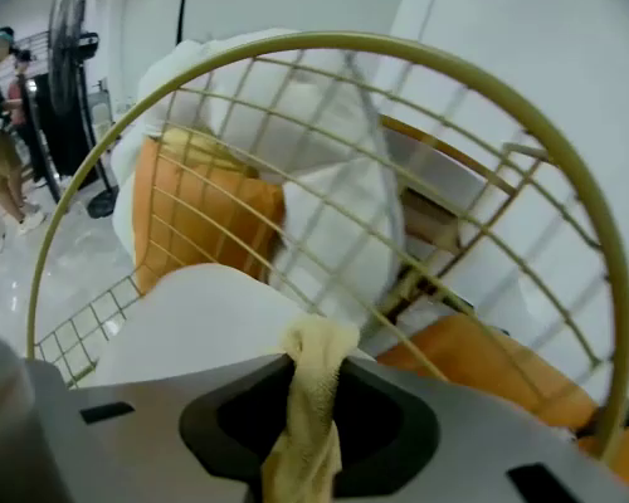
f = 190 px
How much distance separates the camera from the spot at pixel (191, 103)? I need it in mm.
About 267 mm.
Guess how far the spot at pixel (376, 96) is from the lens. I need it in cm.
About 59.7 cm.
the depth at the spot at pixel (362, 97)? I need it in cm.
About 20.5 cm.
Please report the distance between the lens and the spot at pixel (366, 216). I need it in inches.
About 10.0 in.
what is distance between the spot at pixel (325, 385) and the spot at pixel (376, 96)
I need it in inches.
About 34.3 in.
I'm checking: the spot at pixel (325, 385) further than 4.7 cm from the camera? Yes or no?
Yes.
